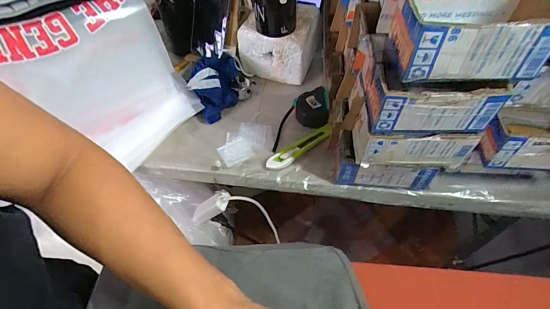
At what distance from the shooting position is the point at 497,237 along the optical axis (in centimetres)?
84.2

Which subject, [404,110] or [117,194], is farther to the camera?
[404,110]

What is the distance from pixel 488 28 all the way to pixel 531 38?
2.05 inches

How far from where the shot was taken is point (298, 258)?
39.5 cm

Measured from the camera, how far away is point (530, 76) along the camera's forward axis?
0.392 metres

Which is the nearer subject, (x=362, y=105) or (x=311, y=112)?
(x=362, y=105)

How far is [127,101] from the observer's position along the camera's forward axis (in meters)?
0.668

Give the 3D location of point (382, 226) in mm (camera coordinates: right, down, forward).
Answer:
(450, 301, 1421)

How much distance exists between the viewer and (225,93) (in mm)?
697

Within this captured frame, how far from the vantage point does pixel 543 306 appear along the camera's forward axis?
367 millimetres

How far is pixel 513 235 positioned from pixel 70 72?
1.028m

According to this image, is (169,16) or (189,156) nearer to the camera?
(189,156)

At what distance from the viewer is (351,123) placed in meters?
0.565

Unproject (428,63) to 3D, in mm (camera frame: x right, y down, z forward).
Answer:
(172, -102, 379)

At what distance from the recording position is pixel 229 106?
72.2 centimetres

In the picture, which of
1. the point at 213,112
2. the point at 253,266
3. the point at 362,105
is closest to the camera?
the point at 253,266

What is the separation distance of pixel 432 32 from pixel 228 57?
1.604ft

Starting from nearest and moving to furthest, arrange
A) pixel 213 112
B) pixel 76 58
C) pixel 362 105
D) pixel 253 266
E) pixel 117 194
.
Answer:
pixel 117 194
pixel 253 266
pixel 362 105
pixel 76 58
pixel 213 112

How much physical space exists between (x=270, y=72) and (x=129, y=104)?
0.307m

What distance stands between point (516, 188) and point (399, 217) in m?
0.819

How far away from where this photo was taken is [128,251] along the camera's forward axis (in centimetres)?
31.1

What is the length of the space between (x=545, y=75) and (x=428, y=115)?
16.6 cm

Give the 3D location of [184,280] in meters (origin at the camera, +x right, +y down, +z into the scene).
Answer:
(-0.083, 0.117, 0.313)
